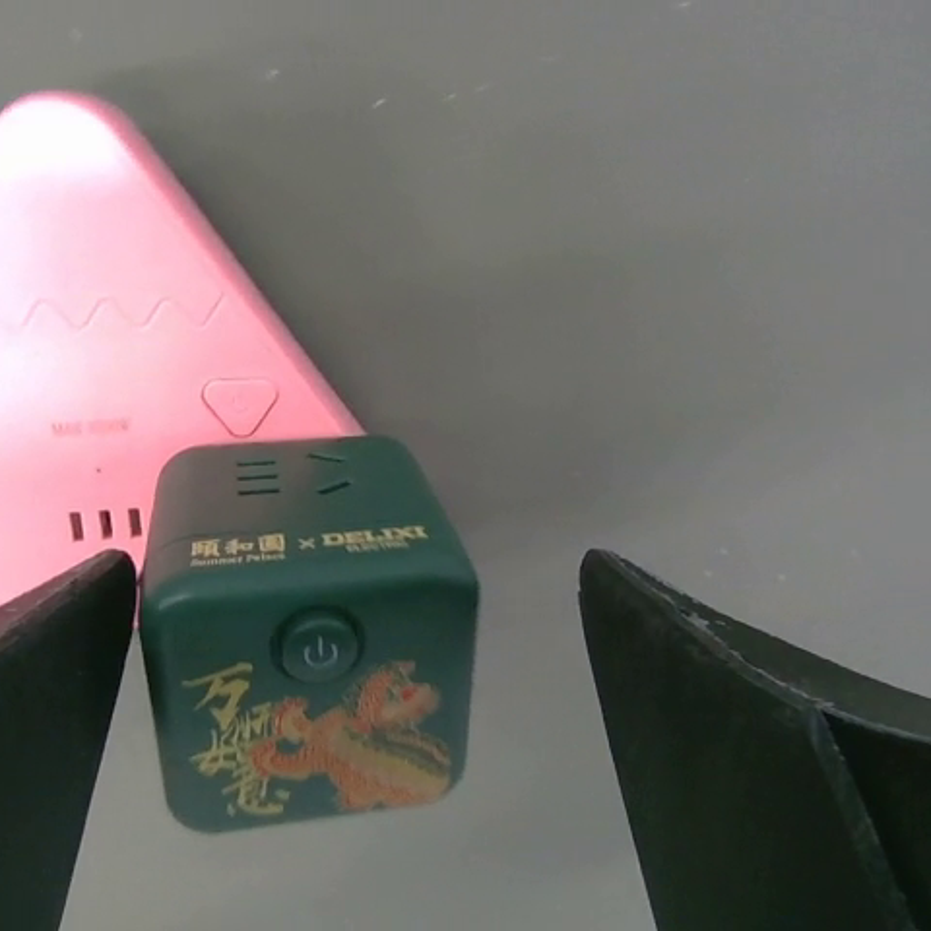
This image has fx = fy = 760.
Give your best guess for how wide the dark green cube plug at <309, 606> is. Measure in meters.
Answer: Just about 0.055 m.
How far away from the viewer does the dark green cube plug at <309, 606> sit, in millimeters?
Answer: It's roughly 122 mm from the lens.
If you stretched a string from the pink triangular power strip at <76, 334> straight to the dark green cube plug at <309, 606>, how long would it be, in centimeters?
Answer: It comes to 7.6 cm.
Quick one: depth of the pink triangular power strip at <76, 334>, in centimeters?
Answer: Depth: 15.2 cm.
